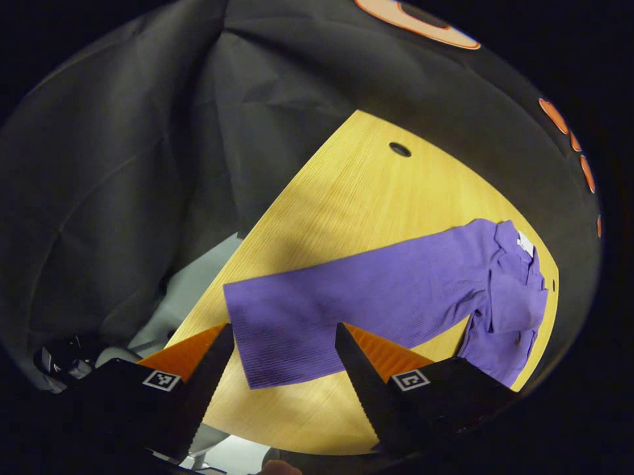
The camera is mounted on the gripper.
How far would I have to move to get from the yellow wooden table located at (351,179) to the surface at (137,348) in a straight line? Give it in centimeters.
I'd say 114.8 centimeters.
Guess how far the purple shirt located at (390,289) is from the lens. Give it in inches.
9.6 inches.
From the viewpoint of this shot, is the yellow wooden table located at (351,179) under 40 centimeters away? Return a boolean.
True
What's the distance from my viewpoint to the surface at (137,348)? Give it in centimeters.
Its depth is about 58.0 centimeters.
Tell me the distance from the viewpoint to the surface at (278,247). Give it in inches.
Depth: 9.7 inches.
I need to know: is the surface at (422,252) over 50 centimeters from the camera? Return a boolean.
False
